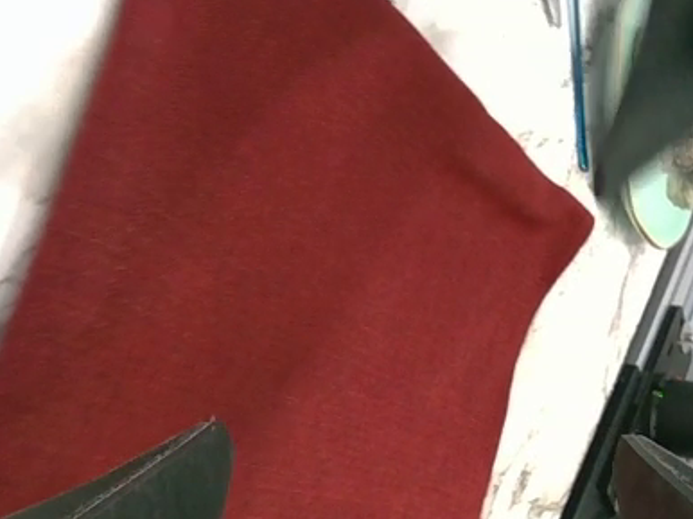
I need to center on the napkin at pixel (280, 318). Shift left or right?
Answer: Left
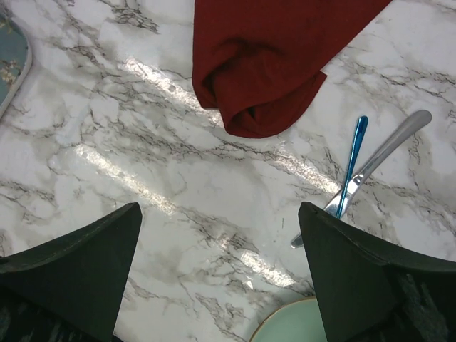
I need to center on the silvery utensil at pixel (399, 135). Shift left or right?
Answer: Right
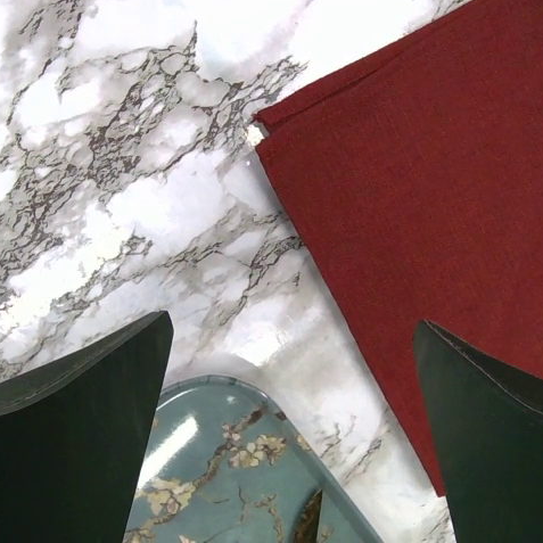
I need to center on the cloth at pixel (486, 190). Shift left or right?
Answer: Right
